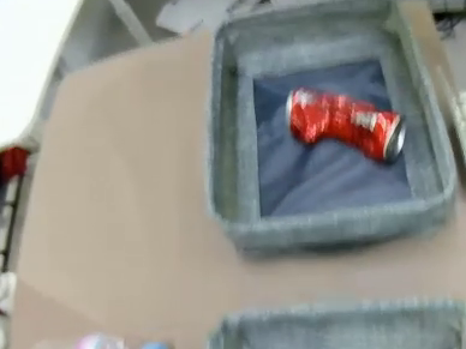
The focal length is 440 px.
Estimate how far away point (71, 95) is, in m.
0.61
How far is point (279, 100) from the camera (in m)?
0.51
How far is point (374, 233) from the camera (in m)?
0.39
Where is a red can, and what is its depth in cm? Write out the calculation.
Location: (317, 114)
Edge pixels: (287, 110), (404, 139)
Span in the image = sqrt((404 - 287)**2 + (139 - 110)**2) = 121 px
Real span ~ 12.7 cm
Distance from the camera = focal length * real span / span in the image = 440 * 12.7 / 121 = 46.2 cm
